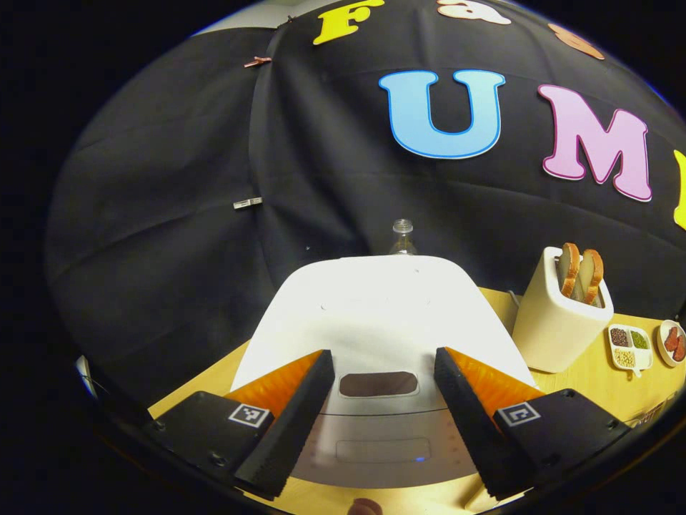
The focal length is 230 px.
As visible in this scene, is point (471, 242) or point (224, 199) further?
point (224, 199)

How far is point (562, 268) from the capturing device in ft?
0.768

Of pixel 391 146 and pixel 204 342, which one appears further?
pixel 204 342

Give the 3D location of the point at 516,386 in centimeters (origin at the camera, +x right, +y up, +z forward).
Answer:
(8.3, -7.5, 7.2)

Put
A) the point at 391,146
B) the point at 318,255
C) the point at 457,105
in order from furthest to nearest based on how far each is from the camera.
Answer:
the point at 318,255 → the point at 391,146 → the point at 457,105

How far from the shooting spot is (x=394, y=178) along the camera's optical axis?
55.0cm

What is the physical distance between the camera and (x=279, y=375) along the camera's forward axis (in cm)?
11.5

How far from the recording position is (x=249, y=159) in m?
0.729

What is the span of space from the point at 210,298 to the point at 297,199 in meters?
0.522

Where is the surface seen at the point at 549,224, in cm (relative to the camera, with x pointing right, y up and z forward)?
(48.8, 9.5, 37.5)

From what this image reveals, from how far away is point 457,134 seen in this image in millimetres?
409

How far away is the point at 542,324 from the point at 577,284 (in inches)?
3.69

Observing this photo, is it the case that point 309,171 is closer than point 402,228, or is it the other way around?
point 402,228

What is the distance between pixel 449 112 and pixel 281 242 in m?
0.741

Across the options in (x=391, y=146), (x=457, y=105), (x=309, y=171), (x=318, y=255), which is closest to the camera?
(x=457, y=105)

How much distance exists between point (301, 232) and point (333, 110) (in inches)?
18.91

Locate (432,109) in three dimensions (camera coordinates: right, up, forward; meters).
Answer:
(0.193, 0.404, 0.405)

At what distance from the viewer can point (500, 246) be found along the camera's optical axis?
47.7 centimetres

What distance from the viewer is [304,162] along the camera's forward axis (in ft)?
2.193

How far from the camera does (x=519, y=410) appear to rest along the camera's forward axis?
0.162 feet

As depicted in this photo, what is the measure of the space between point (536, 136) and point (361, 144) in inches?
17.71

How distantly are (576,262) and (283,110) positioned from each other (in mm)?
892

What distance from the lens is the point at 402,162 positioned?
1.691ft
